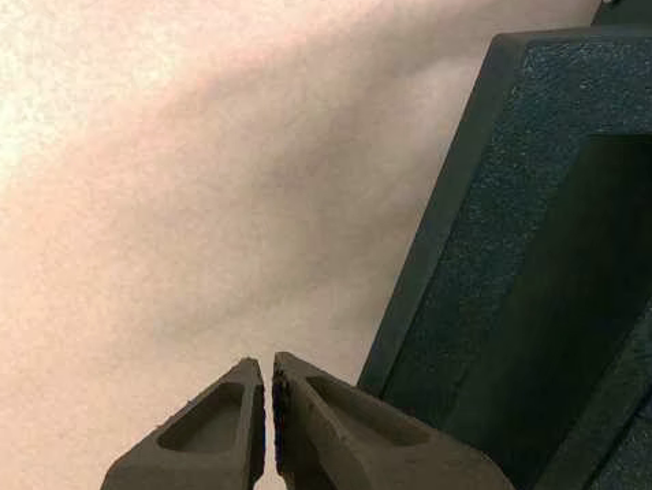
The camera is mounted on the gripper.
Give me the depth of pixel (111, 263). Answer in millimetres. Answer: About 206 mm
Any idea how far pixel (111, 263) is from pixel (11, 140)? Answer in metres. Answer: About 0.054 m
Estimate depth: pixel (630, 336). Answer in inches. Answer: About 4.6 in
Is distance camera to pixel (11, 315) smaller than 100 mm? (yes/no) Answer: No
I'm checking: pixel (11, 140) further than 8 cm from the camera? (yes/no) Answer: Yes
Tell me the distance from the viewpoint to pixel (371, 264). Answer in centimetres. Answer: About 20.7 cm
